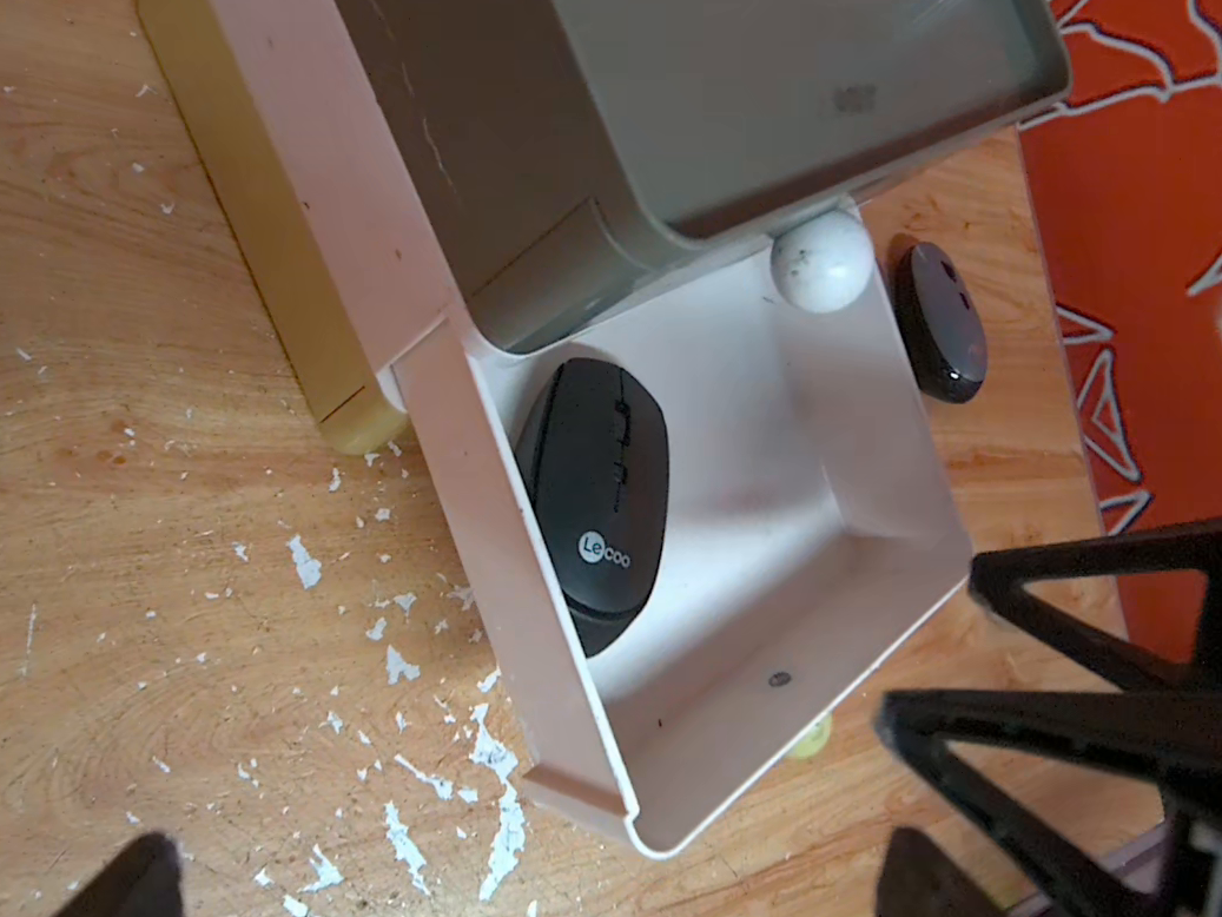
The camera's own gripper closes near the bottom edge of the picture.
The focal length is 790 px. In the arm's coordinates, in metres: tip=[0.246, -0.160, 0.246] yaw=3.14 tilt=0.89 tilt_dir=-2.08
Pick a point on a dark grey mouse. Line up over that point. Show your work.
Dark grey mouse: at (589, 449)
Spot straight below the gripper: (199, 737)
Gap right in the image: about 0.100 m
Gap up in the image: about 0.088 m
Image right, in the arm's axes = (cos(yaw), sin(yaw)) = (cos(3.14), sin(3.14)) = (-1.000, 0.002)
Image up, in the arm's axes = (-sin(yaw), cos(yaw)) = (-0.002, -1.000)
Move = gap right * image right + gap up * image up = 0.100 * (-1.000, 0.002) + 0.088 * (-0.002, -1.000) = (-0.100, -0.088) m
New position = tip + move = (0.246, -0.160) + (-0.100, -0.088) = (0.146, -0.248) m
Distance to move = sqrt((-0.100)^2 + (-0.088)^2) = 0.133 m
Lined up before the move (within 0.02 m)? 0.133 >= 0.02, so no
